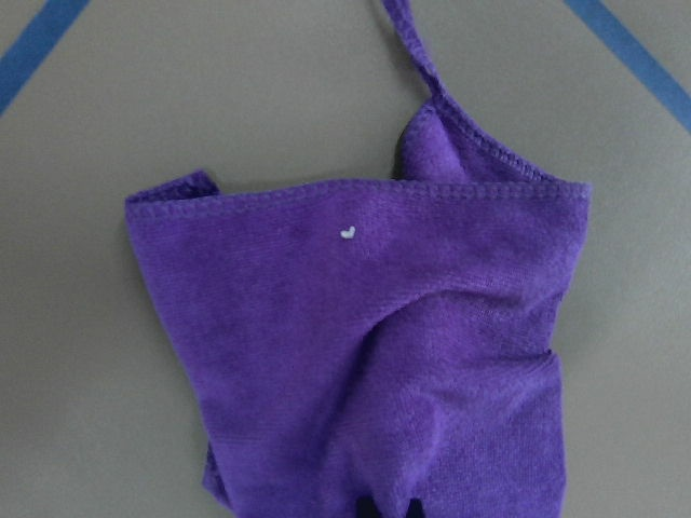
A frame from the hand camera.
Prompt: What depth does the camera see the point at x=459, y=319 at?
Response: 167 millimeters.

Prompt: Point to the purple towel, then give the depth in mm.
Response: x=356, y=357, 166 millimeters

Prompt: Give me the range from the camera to the point at x=500, y=206.
Response: 167 millimeters.

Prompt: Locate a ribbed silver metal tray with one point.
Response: No ribbed silver metal tray in this image.

